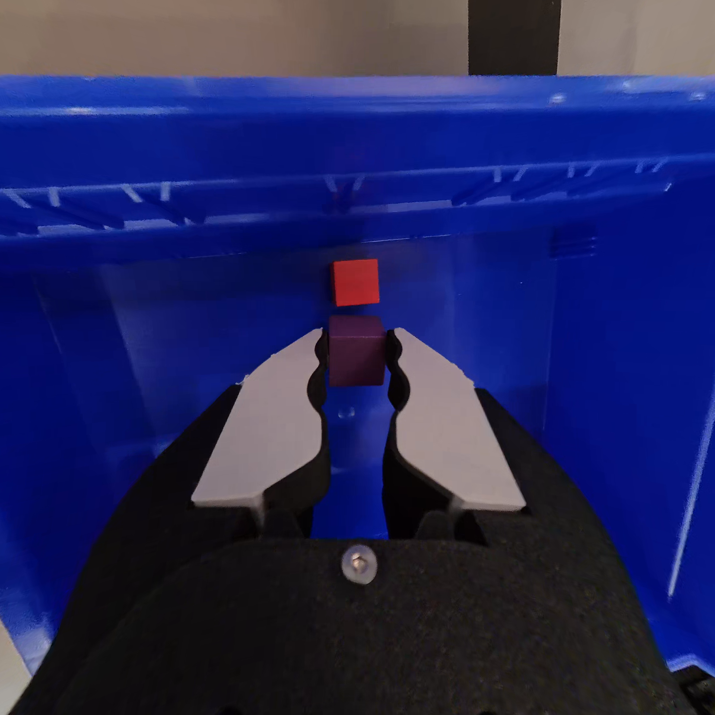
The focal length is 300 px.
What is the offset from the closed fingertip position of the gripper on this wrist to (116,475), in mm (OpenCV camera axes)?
(-128, 73, 15)

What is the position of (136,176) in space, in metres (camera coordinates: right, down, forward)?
(-0.048, -0.039, 0.065)

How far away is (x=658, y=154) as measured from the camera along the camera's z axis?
8.5 centimetres

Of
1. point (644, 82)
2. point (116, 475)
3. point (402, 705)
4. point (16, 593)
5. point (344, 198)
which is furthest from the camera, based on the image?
point (116, 475)

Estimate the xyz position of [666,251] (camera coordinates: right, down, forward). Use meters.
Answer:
(0.128, -0.044, 0.124)

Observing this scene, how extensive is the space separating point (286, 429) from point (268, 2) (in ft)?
0.573

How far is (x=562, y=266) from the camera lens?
0.568 feet

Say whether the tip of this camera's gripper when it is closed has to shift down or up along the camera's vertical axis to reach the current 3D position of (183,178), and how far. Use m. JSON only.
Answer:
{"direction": "up", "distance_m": 0.030}

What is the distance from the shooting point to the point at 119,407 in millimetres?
151

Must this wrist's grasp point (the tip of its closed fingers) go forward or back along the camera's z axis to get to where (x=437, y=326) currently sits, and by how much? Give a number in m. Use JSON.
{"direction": "forward", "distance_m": 0.029}

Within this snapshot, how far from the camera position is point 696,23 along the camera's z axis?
6.17 inches

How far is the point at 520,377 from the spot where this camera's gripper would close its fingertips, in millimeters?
115

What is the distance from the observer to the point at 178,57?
0.408 feet

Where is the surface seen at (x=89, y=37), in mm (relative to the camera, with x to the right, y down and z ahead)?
(-106, -126, 118)

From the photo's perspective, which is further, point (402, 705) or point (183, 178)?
point (183, 178)

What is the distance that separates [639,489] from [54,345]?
0.949 ft

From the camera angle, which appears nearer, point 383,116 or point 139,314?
point 383,116

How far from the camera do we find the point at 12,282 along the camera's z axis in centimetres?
12.4

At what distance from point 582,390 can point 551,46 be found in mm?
177

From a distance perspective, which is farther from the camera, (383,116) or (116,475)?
(116,475)

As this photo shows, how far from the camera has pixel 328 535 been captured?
19.3 centimetres

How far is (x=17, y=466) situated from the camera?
0.383 ft

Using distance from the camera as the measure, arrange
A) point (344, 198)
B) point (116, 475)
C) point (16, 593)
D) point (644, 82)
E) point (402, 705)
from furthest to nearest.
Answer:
point (116, 475)
point (16, 593)
point (344, 198)
point (644, 82)
point (402, 705)

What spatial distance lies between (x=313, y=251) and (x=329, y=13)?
99 mm

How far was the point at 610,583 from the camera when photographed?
0.051 m

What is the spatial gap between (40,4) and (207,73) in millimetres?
60
